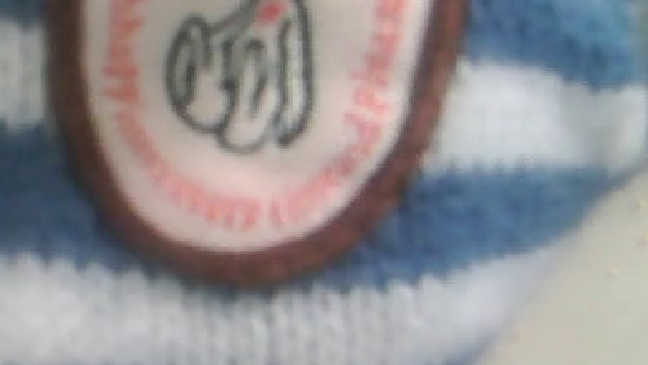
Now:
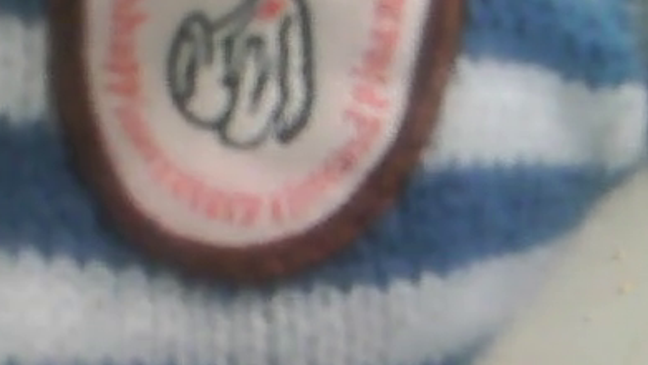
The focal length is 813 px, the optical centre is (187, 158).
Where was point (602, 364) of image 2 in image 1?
[629, 321]
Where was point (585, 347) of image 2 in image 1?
[612, 305]
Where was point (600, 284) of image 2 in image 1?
[624, 240]
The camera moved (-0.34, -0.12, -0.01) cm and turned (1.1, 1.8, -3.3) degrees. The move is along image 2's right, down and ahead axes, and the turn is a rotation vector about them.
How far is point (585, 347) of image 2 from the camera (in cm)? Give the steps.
In image 1: (612, 305)
Lens distortion: small
With the camera's turn undone = (612, 305) rotated by (-1.1, -1.8, 3.3) degrees = (572, 342)
Disparity in x = 572 − 585 = -13 px
Pixels from centre = 572 − 187 = 385 px
Depth = (focal length × move right − pixels from centre × move ahead) ÷ disparity = (813 × (-0.34) − 385 × (-0.01)) ÷ (-13) = (-276.42 − (-3.85)) ÷ (-13) = -272.57 ÷ (-13) = 21.0 cm
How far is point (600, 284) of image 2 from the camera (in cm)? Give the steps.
In image 1: (624, 240)
Lens distortion: small
With the camera's turn undone = (624, 240) rotated by (-1.1, -1.8, 3.3) degrees = (587, 278)
Disparity in x = 587 − 600 = -13 px
Pixels from centre = 587 − 187 = 400 px
Depth = (focal length × move right − pixels from centre × move ahead) ÷ disparity = (813 × (-0.34) − 400 × (-0.01)) ÷ (-13) = (-276.42 − (-4)) ÷ (-13) = -272.42 ÷ (-13) = 21.0 cm
